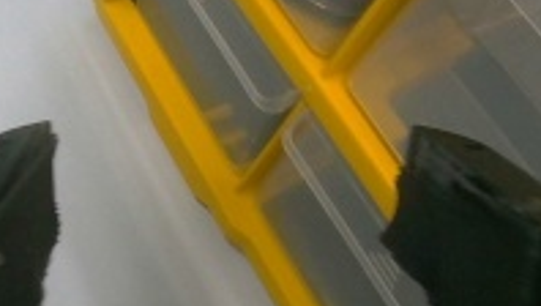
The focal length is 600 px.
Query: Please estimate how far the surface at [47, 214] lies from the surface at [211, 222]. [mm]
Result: Approximately 208 mm.
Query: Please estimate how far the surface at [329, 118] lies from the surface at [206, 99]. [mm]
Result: Approximately 89 mm.
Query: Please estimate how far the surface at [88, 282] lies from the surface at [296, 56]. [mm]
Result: Approximately 139 mm.
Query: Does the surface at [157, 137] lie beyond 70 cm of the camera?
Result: No.
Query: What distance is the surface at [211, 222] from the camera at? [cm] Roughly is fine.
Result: The camera is 29 cm from the surface at [211, 222].
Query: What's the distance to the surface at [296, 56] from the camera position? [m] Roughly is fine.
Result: The depth is 0.20 m.
